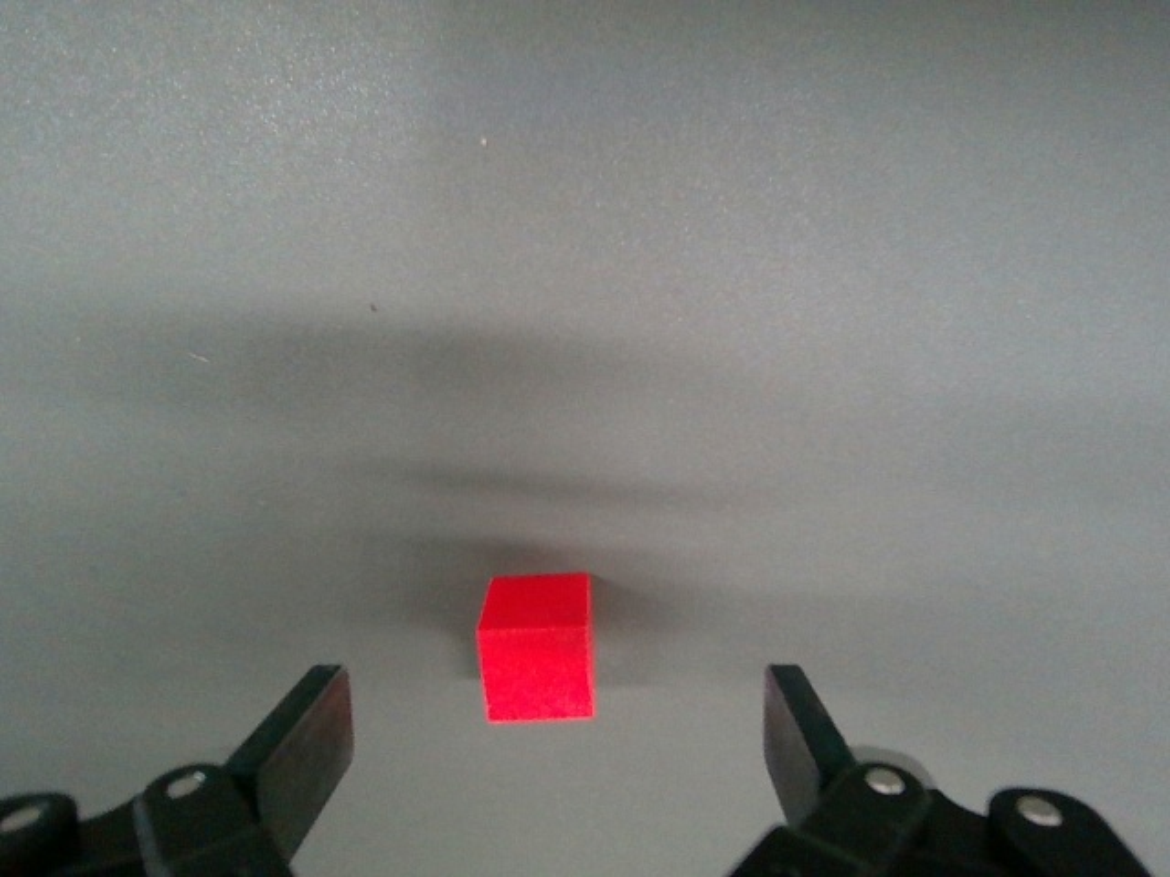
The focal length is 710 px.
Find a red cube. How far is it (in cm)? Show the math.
Position in the image: (534, 634)
Opposite edges: (532, 576), (538, 718)
Size in the image = √((538 − 532)² + (718 − 576)²) = 142 px
Actual size ≈ 4.7 cm
Depth = focal length × actual size ÷ size in the image = 710 × 4.7 ÷ 142 = 23.5 cm
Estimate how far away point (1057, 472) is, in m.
0.244
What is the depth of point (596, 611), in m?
0.258
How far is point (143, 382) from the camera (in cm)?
23.5
